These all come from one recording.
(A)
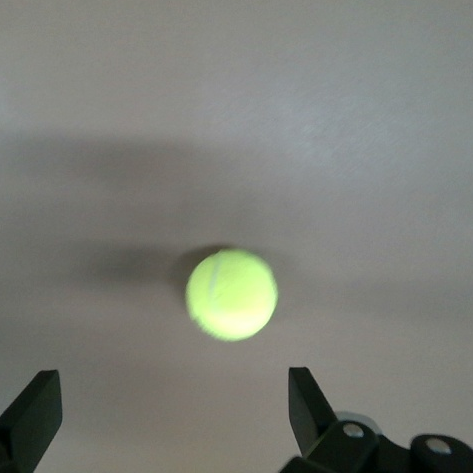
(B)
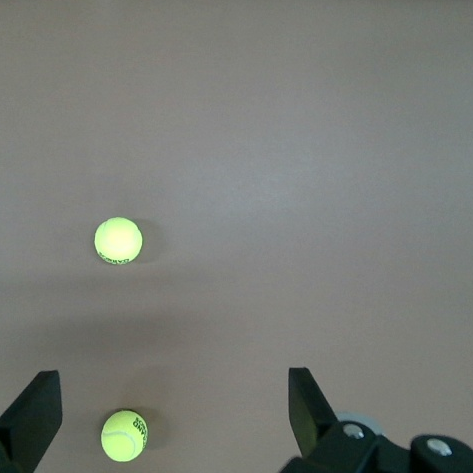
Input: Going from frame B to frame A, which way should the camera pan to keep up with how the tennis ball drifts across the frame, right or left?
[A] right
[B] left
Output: A
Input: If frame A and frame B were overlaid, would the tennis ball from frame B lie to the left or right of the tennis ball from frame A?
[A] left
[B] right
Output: A
